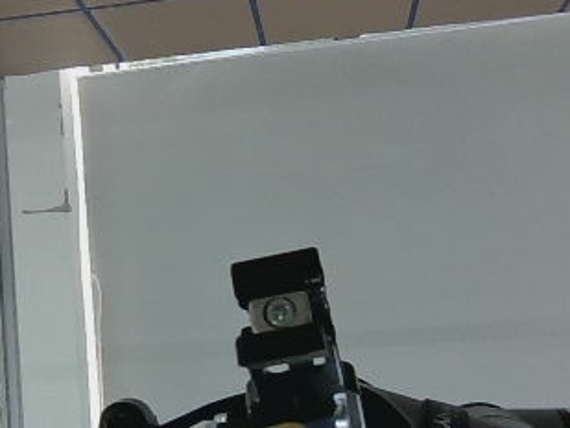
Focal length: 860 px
how far point 545,102 from point 67,229
Report lengths in meters. Number only.
=> 1.43
does point 329,399 exceed 0.47 meters in distance from the camera
True or false?
=> False.
Estimate the camera's range to point 146,139. Report lengths in meters. Number only.
=> 2.59
How far is point 95,139 from point 146,139? Report lengths in meters. Number only.
=> 0.16
